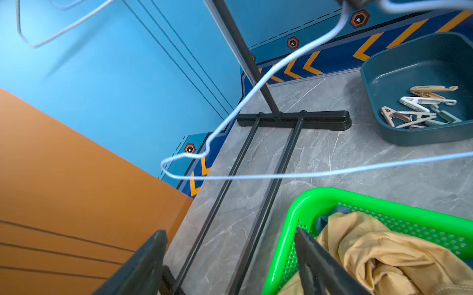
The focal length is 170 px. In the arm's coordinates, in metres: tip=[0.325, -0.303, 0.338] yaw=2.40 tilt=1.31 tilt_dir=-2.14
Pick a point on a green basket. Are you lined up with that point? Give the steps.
Green basket: pixel (424, 229)
Going straight down, the gripper lands at: (334, 294)
Offset right in the picture: about 0.141 m
Offset up in the picture: about 0.045 m
Picture right, in the arm's axes = (cos(yaw), sin(yaw)) = (cos(2.40), sin(2.40)) = (-0.737, 0.675)
Picture up, in the arm's axes = (-sin(yaw), cos(yaw)) = (-0.675, -0.737)
Move = offset right * picture right + offset up * picture up = 0.141 * (-0.737, 0.675) + 0.045 * (-0.675, -0.737) = (-0.134, 0.062) m
Goal = tip + move = (0.325, -0.303) + (-0.134, 0.062) = (0.191, -0.241) m
Distance to move = sqrt((-0.134)^2 + 0.062^2) = 0.148 m
Lined up (within 0.02 m)? 0.148 >= 0.02, so no
